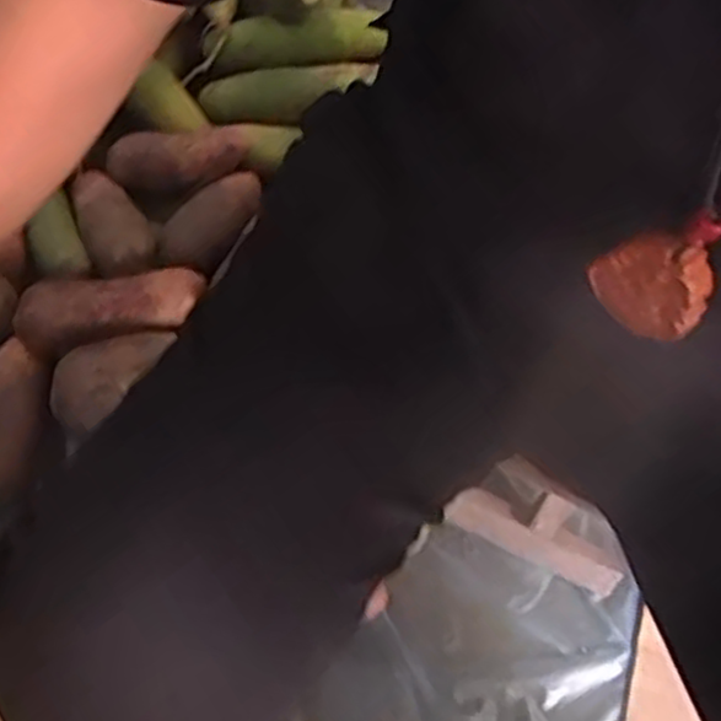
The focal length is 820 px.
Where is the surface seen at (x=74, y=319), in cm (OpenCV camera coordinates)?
(-25.4, -3.6, 68.5)

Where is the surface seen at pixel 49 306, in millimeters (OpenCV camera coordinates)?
(-276, -48, 681)

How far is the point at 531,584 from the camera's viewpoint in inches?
28.60

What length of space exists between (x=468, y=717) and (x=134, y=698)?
0.458m

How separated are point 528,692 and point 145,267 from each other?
0.476m

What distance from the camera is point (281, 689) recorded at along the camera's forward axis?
0.960 ft

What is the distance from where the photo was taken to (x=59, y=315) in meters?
0.682

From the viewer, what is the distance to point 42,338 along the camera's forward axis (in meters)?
0.682

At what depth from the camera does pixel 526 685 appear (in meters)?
0.694

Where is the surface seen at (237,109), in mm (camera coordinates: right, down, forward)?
(-129, -259, 817)

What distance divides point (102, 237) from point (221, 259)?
116 mm

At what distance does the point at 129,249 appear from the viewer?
74.6 centimetres

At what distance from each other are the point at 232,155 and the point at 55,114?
434 millimetres

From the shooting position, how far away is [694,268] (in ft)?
0.899

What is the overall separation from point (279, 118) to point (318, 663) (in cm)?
61.5

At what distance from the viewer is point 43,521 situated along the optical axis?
0.293 metres

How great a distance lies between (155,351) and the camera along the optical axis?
0.682 metres
